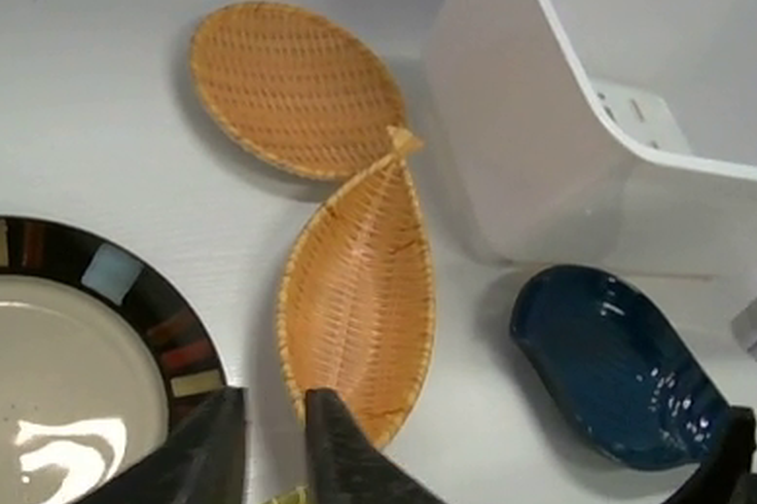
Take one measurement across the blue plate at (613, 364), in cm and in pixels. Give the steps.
Real span ≈ 16.4 cm
Edges: (546, 271), (685, 463)
Apparent span = √((685 - 546)² + (463 - 271)²) = 237 px
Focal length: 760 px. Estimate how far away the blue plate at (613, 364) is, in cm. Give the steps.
Distance from the camera = focal length × real span / apparent span = 760 × 16.4 / 237 = 52.6 cm
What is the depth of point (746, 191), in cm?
49.3
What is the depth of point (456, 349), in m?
0.533
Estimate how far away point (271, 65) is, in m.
0.582
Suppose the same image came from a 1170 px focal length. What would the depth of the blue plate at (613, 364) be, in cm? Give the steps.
Distance from the camera = focal length × real span / apparent span = 1170 × 16.4 / 237 = 81.0 cm
